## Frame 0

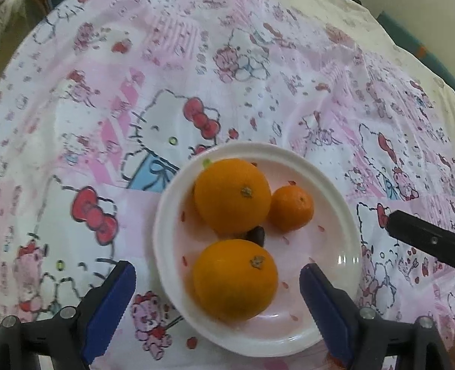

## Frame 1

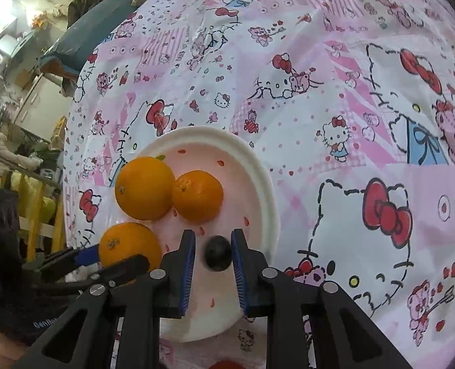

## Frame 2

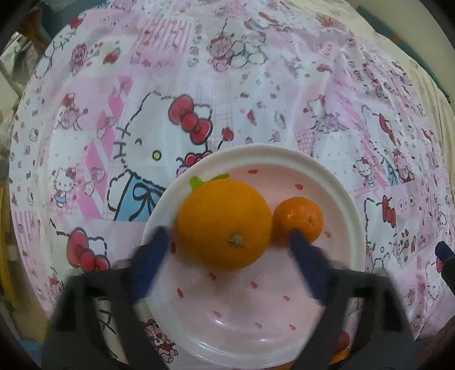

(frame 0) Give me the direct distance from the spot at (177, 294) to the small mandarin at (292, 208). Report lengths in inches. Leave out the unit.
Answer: 4.8
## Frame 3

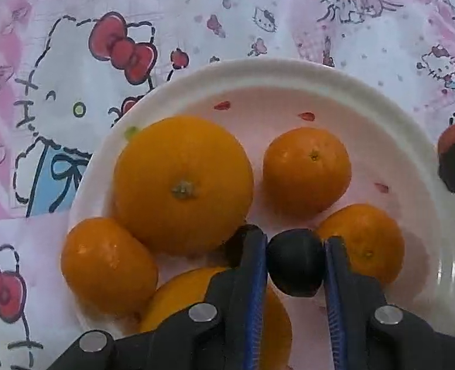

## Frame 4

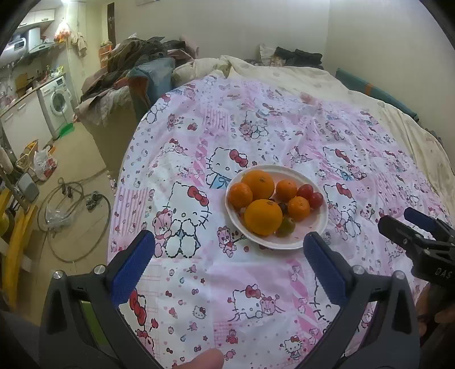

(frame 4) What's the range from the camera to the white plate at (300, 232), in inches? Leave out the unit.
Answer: 11.2
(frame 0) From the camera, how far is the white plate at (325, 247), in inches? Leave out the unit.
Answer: 8.7
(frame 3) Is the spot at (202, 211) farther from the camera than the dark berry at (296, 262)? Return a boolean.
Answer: True
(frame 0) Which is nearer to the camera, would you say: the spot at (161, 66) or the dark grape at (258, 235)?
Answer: dark grape at (258, 235)
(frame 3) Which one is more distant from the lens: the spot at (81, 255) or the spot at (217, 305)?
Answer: spot at (81, 255)
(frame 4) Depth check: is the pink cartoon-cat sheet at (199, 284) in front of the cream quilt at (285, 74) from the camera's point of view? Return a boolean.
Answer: True
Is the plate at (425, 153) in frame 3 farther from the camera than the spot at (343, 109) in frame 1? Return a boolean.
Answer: True
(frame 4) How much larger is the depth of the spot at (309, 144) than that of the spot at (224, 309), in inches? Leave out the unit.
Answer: 11.4
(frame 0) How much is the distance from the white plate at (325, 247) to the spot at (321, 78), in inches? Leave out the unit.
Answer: 12.0
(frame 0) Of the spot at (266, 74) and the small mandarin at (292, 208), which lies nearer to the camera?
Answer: small mandarin at (292, 208)
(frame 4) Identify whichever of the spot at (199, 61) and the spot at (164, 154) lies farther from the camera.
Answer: spot at (199, 61)
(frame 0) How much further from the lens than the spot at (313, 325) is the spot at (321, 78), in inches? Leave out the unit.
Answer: 8.0
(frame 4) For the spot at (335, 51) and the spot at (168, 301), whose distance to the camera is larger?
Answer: spot at (335, 51)
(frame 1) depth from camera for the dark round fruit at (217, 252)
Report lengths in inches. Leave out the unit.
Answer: 4.2
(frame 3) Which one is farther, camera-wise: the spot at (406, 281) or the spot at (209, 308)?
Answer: spot at (406, 281)
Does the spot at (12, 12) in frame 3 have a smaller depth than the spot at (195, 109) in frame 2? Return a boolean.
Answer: False
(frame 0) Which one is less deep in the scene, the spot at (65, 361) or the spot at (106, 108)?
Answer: spot at (65, 361)
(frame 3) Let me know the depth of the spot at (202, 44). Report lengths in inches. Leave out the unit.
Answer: 8.0
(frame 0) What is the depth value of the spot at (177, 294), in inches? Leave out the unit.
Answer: 5.7
